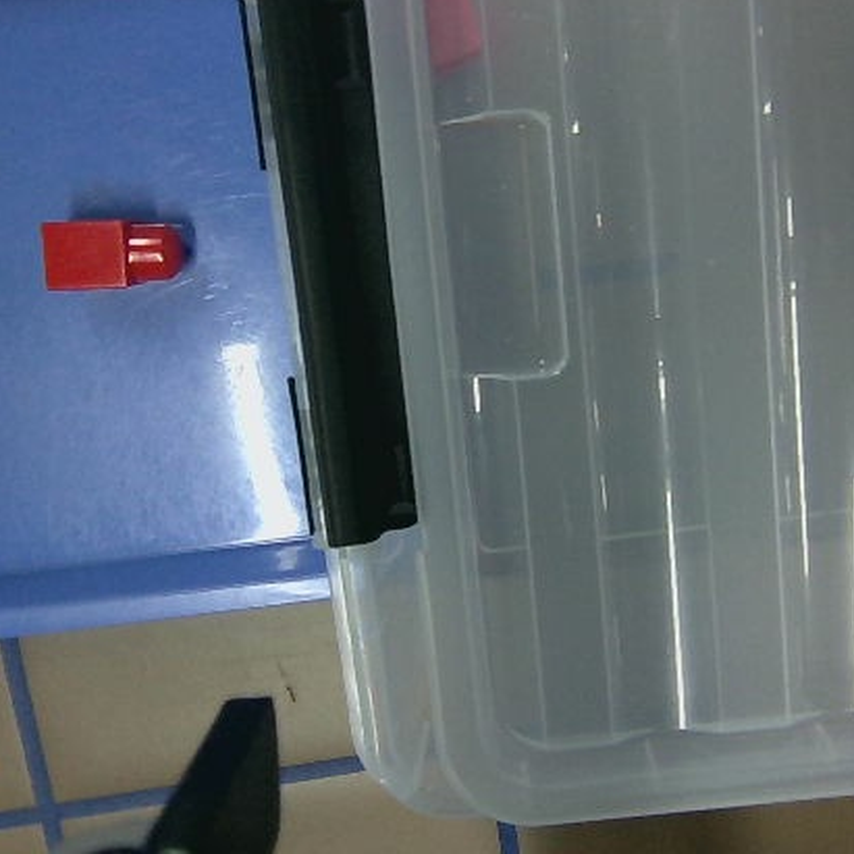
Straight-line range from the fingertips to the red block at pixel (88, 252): 36 cm.
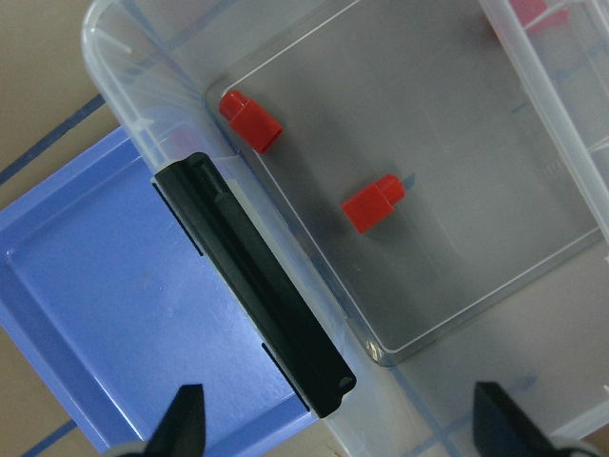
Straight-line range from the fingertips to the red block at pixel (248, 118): 28 cm.
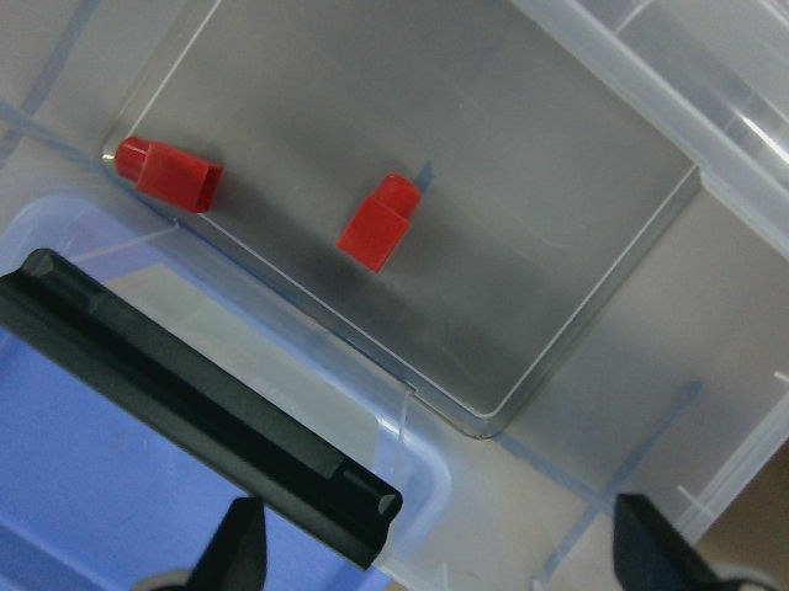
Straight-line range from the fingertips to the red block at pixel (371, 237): 21 cm.
